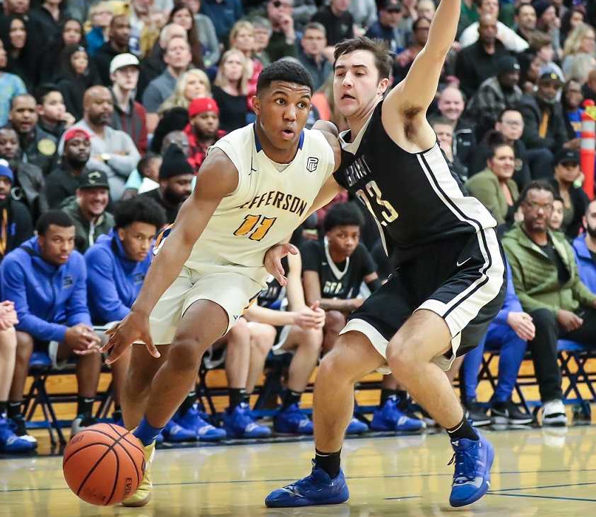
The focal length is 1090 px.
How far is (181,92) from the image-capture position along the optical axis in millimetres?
11687

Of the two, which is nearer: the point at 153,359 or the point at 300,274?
the point at 153,359

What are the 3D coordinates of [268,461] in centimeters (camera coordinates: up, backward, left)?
(-133, -712, 19)

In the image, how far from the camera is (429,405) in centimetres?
506

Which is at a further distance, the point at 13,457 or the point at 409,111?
the point at 13,457

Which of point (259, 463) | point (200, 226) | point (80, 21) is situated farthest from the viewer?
point (80, 21)

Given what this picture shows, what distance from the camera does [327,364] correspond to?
5226 millimetres

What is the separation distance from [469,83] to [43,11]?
5.69 m

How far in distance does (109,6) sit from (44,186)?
3.85 metres

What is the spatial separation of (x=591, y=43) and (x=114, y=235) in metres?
10.3

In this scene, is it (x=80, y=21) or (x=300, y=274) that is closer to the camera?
(x=300, y=274)

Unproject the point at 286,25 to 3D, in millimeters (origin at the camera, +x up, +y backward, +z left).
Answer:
(3032, -14215, 152)

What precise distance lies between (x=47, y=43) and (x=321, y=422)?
8.03 m

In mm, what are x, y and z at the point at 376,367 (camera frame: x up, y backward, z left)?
(-531, -5305, -383)

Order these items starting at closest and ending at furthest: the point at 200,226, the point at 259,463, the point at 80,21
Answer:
the point at 200,226
the point at 259,463
the point at 80,21

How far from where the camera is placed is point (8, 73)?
443 inches

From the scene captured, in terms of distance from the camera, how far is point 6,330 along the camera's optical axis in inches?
308

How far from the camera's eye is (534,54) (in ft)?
51.0

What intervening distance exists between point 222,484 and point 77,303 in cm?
283

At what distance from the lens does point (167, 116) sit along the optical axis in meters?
11.1

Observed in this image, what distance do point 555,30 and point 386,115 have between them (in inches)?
509

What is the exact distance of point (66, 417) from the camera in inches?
360

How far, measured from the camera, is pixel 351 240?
9.40 metres
